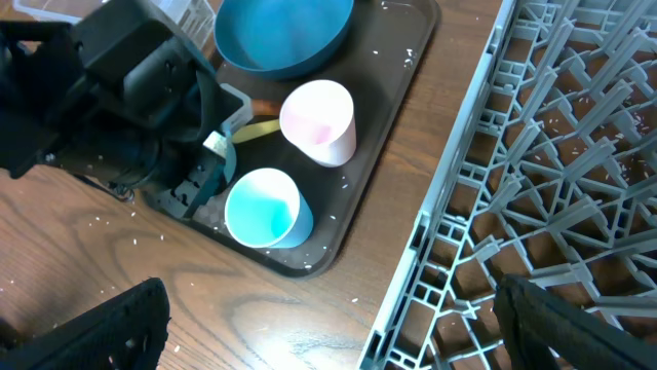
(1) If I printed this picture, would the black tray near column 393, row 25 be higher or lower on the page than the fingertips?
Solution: higher
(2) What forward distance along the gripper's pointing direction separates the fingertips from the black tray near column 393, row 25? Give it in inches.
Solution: 16.8
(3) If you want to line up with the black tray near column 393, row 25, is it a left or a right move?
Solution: right
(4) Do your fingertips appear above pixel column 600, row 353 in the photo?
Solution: yes
